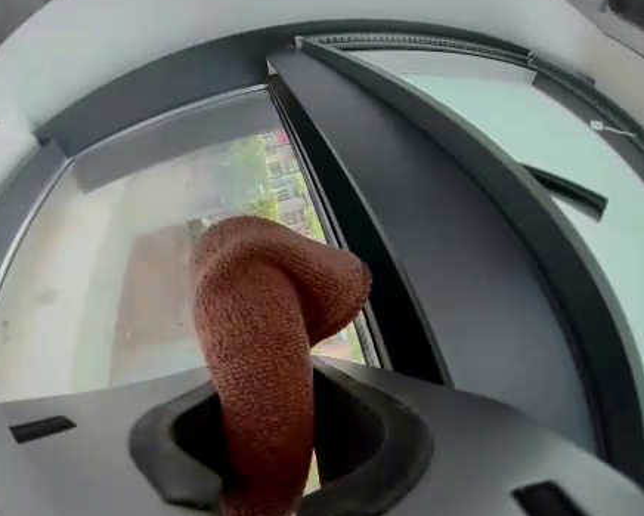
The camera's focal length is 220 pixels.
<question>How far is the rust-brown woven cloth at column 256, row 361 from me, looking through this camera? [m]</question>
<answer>0.068 m.</answer>
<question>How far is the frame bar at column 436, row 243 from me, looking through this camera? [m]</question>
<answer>0.102 m.</answer>
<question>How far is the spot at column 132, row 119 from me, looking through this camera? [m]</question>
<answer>0.341 m.</answer>
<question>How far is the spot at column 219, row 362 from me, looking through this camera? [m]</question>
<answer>0.066 m.</answer>
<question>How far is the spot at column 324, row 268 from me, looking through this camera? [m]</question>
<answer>0.088 m.</answer>
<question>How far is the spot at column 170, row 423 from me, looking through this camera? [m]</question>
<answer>0.048 m.</answer>
